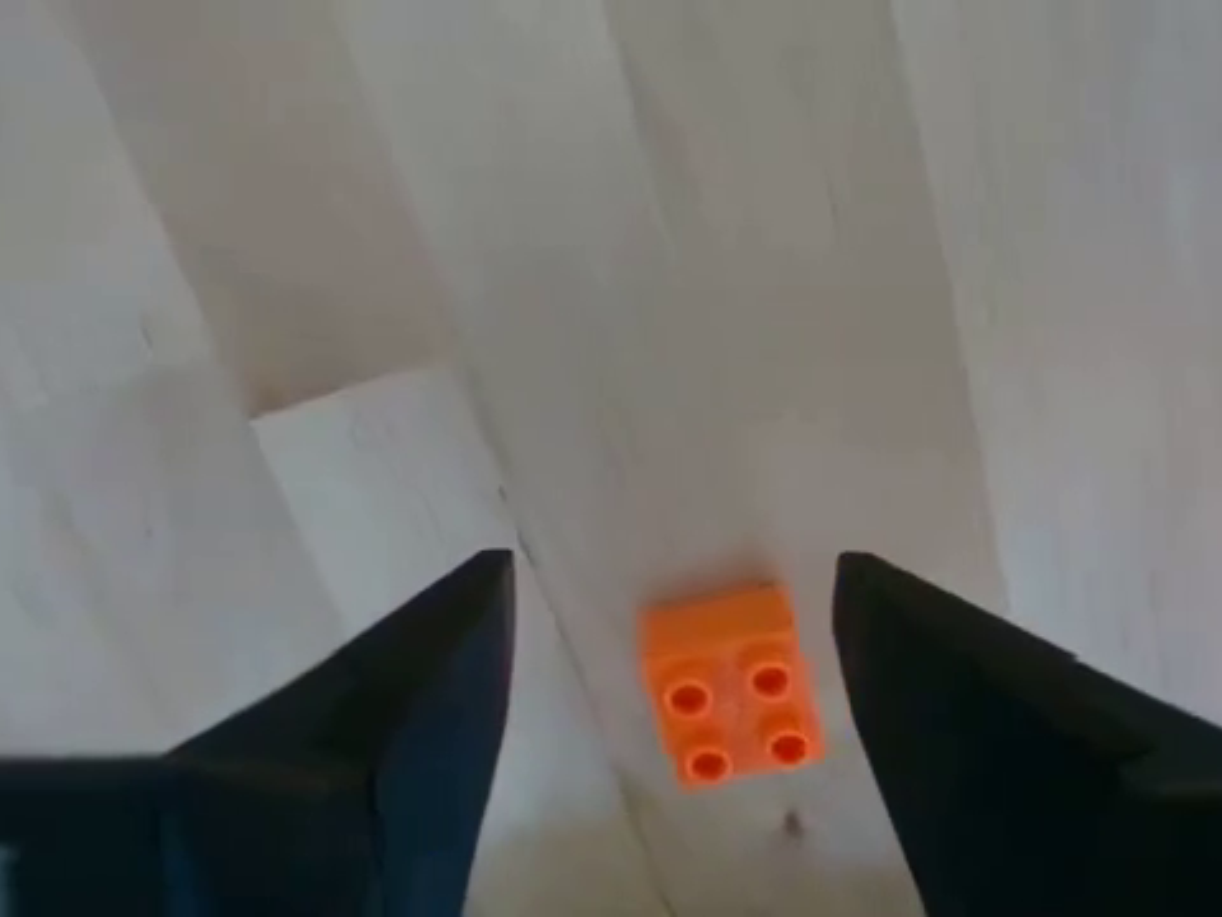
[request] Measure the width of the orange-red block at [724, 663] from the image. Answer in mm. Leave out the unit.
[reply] 32
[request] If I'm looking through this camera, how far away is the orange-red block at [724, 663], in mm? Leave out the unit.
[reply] 172
